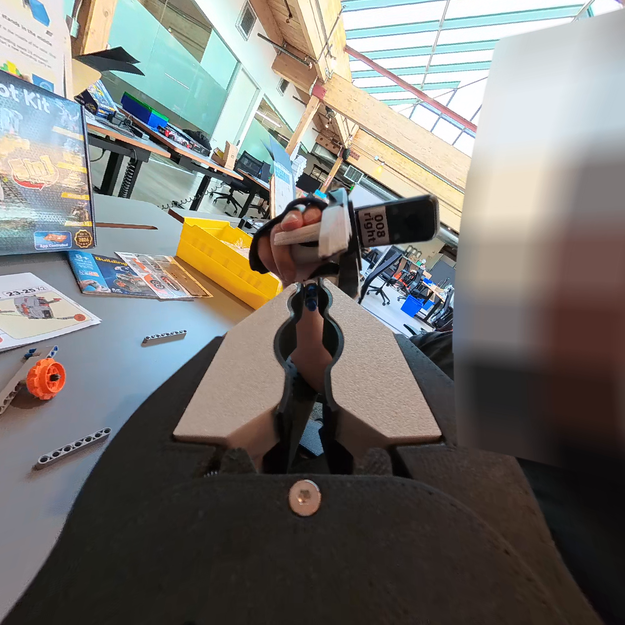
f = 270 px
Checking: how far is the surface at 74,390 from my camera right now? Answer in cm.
I'd say 29.7 cm.

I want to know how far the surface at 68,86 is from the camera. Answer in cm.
It's 46.1 cm away.

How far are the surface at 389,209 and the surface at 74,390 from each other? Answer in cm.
Roughly 38.6 cm in a straight line.

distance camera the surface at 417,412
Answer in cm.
The depth is 7.0 cm.

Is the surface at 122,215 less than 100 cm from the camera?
yes

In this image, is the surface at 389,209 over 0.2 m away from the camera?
yes

